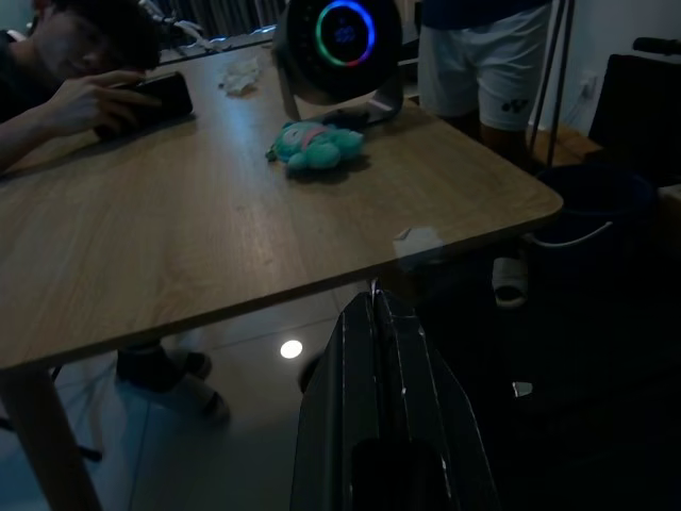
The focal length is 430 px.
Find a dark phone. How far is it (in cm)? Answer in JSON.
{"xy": [168, 87], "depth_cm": 68.4}
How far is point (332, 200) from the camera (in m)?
0.399
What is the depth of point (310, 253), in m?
0.338
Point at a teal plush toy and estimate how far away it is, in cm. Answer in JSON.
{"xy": [309, 146], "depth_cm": 43.9}
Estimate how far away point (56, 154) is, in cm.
66.0
